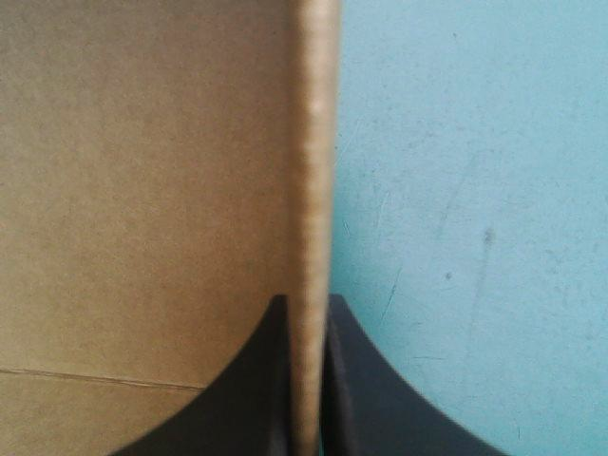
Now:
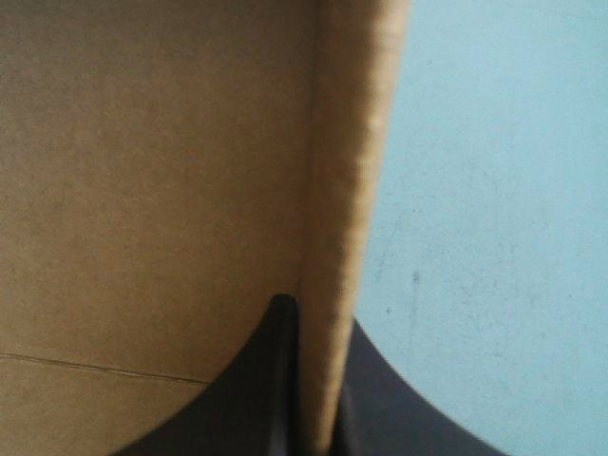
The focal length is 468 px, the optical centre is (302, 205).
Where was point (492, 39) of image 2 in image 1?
out of view
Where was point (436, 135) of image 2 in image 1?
[532, 49]
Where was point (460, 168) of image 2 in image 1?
[562, 94]
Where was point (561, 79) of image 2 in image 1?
out of view
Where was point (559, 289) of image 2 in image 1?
out of view
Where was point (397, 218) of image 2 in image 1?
[469, 160]
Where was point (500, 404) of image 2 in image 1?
[585, 397]
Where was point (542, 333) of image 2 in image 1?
out of view
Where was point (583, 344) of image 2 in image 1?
out of view
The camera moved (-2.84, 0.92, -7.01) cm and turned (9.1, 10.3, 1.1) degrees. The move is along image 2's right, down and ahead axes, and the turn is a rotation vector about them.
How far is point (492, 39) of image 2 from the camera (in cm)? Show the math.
Same point in image 1: out of view, so can't triangulate
Depth ≈ 47.9 cm
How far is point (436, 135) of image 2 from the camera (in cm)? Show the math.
Same point in image 1: (532, 49)
Lens distortion: small
With the camera's turn undone = (532, 49) rotated by (-9.1, -10.3, -1.1) degrees = (427, 132)
Disparity in x = 427 - 436 = -9 px, too small to triangulate
Depth ≈ 44.0 cm
